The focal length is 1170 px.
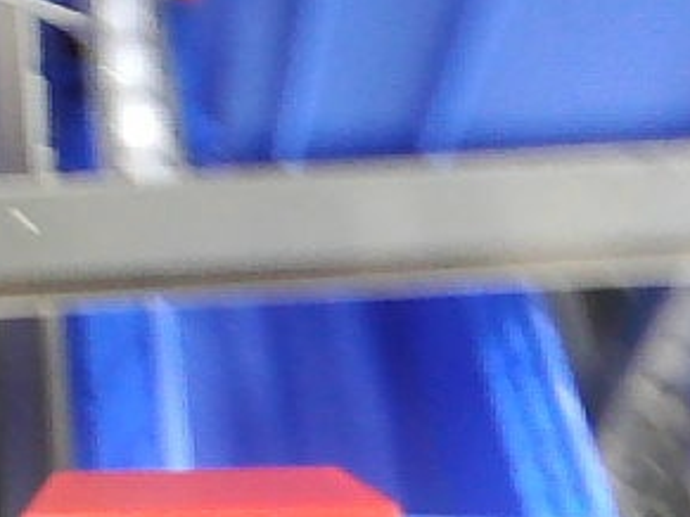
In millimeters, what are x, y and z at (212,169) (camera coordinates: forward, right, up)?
(519, -59, 40)

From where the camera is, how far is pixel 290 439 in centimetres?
99.9

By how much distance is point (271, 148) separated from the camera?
52.0 cm

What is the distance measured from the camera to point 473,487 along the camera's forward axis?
3.126 feet

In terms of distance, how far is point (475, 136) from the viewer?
0.540 metres

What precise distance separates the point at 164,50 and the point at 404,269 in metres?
0.161

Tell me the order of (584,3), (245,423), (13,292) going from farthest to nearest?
(245,423) > (13,292) > (584,3)

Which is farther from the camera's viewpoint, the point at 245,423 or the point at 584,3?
the point at 245,423

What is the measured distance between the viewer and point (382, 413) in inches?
40.35

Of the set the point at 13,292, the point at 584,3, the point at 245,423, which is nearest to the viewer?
the point at 584,3

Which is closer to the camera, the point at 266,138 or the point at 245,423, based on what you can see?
the point at 266,138

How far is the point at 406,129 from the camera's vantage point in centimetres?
52.8

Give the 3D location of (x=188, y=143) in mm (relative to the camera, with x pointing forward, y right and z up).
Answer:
(522, -70, 52)

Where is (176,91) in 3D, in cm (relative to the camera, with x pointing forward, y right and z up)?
(53.2, -7.7, 7.7)

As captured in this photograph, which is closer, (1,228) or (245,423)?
(1,228)

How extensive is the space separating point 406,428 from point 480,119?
0.537 meters

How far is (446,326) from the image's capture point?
1005 mm

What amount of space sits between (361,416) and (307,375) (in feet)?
0.194

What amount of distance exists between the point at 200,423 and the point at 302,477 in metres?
0.864

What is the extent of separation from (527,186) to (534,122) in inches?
1.29

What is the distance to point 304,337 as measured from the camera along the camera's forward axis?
1024 mm

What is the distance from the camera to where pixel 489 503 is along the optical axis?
0.930m

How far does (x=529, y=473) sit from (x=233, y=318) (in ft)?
0.933
